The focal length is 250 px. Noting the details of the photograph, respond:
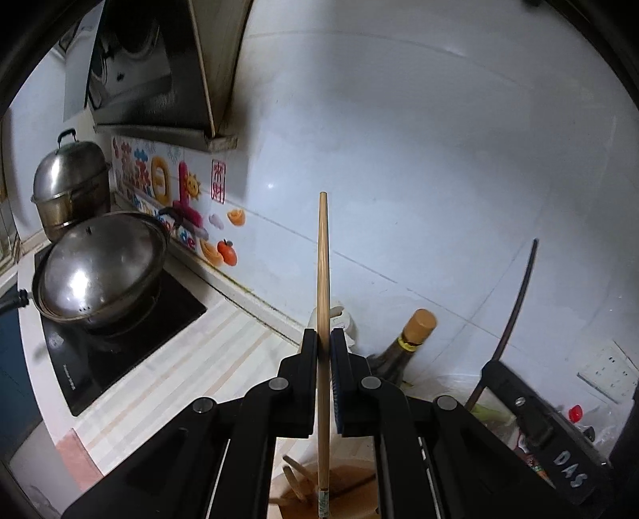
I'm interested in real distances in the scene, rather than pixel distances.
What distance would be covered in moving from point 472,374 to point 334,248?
0.305 meters

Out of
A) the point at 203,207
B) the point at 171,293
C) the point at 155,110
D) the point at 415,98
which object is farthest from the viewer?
the point at 171,293

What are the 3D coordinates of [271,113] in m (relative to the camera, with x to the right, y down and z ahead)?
(-0.069, -0.217, 0.282)

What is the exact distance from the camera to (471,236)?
0.238 m

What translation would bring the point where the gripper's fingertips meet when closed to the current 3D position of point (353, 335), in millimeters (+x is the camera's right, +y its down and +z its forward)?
(55, 76, 276)

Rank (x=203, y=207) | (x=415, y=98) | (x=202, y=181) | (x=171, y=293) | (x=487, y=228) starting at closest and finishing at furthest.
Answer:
(x=415, y=98), (x=487, y=228), (x=202, y=181), (x=203, y=207), (x=171, y=293)

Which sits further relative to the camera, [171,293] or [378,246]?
[171,293]

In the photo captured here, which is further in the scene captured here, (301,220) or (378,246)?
(301,220)

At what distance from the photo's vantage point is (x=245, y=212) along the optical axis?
1.294ft

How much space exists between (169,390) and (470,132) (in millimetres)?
561

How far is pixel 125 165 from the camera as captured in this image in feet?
1.910

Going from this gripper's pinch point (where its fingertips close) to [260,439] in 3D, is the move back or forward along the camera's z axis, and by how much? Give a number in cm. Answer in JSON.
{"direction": "back", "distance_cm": 7.8}

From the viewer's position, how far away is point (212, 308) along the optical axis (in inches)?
19.51

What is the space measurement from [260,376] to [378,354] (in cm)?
21.5

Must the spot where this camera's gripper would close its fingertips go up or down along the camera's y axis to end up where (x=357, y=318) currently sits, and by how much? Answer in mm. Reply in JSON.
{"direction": "down", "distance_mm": 41}

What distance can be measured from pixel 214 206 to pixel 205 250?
5.18 inches

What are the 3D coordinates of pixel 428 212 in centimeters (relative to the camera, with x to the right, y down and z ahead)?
(12.2, -6.6, 25.3)

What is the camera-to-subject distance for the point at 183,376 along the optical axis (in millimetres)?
357

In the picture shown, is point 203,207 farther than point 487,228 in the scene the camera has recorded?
Yes

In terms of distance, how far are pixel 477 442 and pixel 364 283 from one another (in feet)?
0.986

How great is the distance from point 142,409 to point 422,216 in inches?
20.20

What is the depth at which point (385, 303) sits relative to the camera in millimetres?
344

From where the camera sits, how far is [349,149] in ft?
0.862

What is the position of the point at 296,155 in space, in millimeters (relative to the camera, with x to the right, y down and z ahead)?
(-33, -153, 299)

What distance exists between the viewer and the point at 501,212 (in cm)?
20.7

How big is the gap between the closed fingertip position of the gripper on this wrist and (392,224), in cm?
19.7

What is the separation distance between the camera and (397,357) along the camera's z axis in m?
0.300
